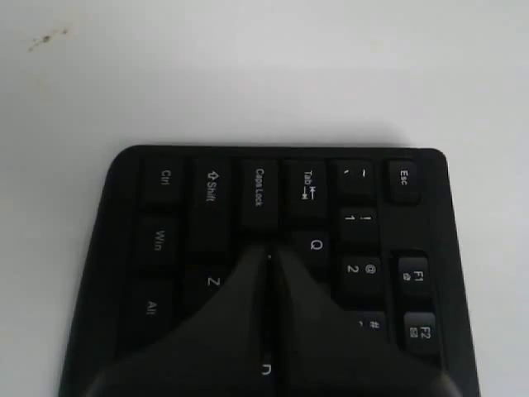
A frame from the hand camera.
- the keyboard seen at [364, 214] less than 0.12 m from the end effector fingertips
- Yes.
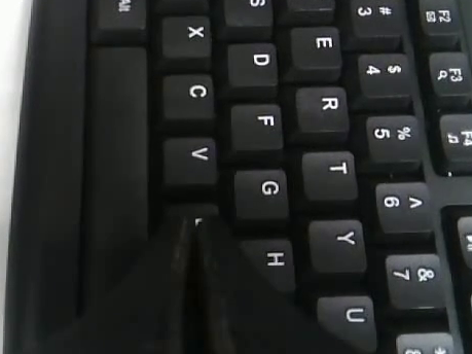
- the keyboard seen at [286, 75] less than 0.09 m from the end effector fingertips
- Yes.
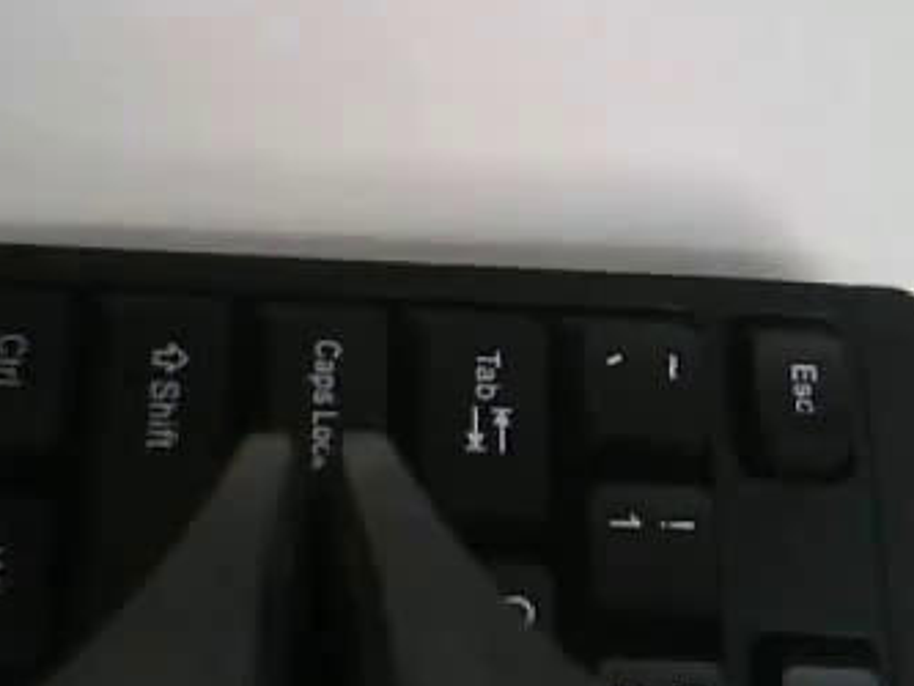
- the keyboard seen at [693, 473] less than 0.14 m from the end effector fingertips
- Yes.
